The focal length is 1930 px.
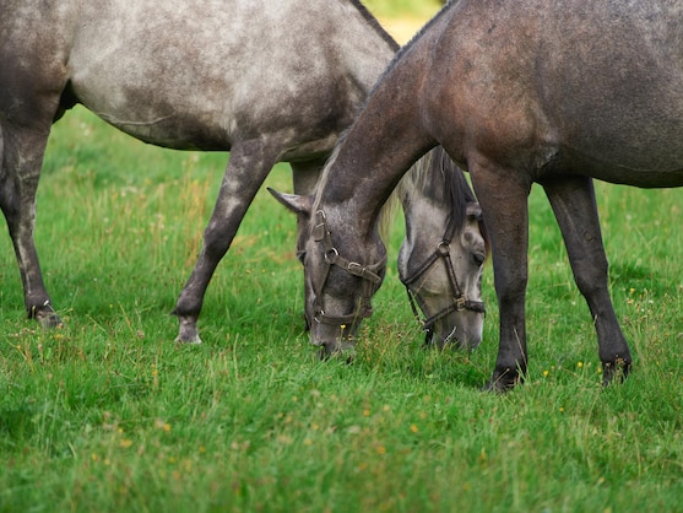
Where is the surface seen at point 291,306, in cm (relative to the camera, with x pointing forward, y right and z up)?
(1388, -36, -36)

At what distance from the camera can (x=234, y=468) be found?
7.03 meters

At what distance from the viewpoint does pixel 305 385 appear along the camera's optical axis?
30.3ft

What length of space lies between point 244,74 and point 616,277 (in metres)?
4.30

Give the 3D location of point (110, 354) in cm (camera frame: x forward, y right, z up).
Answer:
(1022, -122, -52)

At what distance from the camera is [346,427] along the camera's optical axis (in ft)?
26.2

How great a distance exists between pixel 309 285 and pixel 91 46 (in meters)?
2.26

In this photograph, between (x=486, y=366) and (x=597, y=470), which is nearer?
(x=597, y=470)

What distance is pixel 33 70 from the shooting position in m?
12.2

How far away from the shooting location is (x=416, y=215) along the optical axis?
11.5m

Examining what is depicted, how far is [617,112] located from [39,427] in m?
2.98

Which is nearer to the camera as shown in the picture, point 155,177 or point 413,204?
point 413,204

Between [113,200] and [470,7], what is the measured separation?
9121mm

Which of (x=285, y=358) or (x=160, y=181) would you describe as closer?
(x=285, y=358)

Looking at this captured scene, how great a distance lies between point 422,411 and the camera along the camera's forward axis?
855cm

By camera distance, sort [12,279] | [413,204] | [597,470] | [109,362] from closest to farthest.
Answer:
[597,470] → [109,362] → [413,204] → [12,279]

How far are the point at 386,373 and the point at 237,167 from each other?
2130mm

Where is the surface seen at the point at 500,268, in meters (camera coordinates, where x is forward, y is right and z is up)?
(9.96, 0.82, -0.06)

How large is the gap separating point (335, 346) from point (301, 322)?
220 centimetres

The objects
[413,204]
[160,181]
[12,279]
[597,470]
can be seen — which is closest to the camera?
[597,470]

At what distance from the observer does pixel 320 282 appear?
36.0ft

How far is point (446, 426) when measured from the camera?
858 centimetres

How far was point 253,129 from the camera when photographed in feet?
38.6
